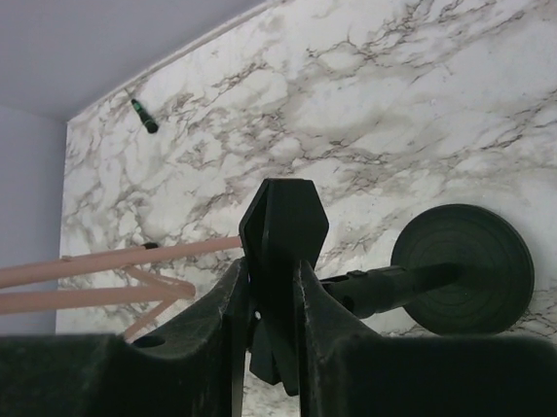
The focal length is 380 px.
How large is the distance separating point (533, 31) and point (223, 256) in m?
0.39

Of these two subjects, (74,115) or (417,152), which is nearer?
(417,152)

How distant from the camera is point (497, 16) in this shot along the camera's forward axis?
0.32m

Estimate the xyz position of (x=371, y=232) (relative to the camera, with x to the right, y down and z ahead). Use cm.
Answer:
(9.0, 2.4, 36.7)

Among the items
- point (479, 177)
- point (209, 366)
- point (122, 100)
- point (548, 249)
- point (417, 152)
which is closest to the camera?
point (209, 366)

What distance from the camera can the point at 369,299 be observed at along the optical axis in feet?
0.57

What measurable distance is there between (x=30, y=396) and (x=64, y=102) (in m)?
0.91

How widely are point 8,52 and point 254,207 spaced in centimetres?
69.2

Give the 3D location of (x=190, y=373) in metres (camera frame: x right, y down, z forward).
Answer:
(-0.011, 0.021, 0.049)

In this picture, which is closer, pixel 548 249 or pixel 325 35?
pixel 548 249

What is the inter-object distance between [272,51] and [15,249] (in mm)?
670

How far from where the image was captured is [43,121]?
860mm

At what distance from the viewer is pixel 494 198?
0.30 meters

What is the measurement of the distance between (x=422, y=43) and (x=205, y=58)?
32.5 cm

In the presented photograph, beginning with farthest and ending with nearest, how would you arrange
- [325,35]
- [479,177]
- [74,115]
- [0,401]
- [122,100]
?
[74,115]
[122,100]
[325,35]
[479,177]
[0,401]

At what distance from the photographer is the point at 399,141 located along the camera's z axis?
0.36 metres

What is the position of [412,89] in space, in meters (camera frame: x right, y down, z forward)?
(0.126, -0.112, 0.356)

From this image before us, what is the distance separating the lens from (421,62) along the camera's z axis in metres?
0.35

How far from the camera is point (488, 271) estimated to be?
0.925 feet

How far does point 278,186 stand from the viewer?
0.470 feet

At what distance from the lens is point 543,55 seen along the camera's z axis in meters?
0.29

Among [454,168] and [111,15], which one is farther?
[111,15]

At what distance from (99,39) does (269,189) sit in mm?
588
